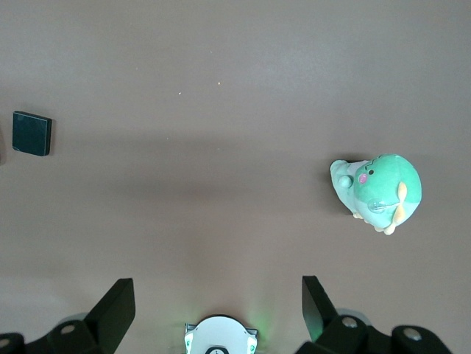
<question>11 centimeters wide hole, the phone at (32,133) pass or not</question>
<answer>yep</answer>
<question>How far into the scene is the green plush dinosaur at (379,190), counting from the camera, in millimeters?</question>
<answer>It's roughly 445 millimeters from the lens.</answer>
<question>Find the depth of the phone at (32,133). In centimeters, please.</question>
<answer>Approximately 60.1 centimeters.</answer>
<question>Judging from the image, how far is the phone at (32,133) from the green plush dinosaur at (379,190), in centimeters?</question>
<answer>Roughly 68.8 centimeters.</answer>
